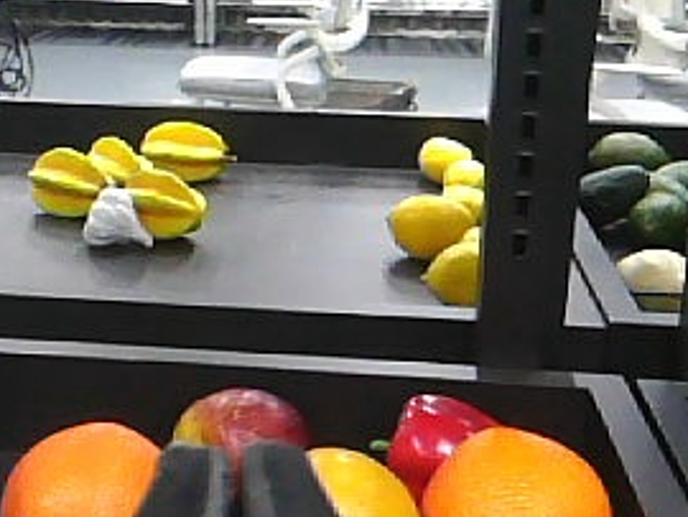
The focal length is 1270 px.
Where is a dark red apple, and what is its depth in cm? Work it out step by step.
Location: (233, 416)
Edge pixels: (180, 440), (296, 410)
Apparent size = √((296 − 180)² + (440 − 410)²) = 120 px
Actual size ≈ 6.9 cm
Distance from the camera = focal length × actual size ÷ apparent size = 1270 × 6.9 ÷ 120 = 73.0 cm
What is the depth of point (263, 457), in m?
0.114
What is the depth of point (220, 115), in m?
1.516
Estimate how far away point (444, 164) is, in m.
1.413
